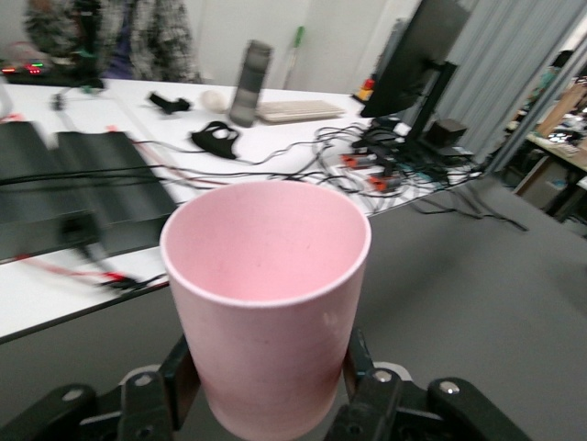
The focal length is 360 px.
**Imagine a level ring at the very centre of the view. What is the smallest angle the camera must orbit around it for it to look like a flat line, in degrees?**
34

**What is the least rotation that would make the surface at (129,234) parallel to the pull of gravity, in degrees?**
1

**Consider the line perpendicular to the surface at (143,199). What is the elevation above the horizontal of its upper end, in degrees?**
89

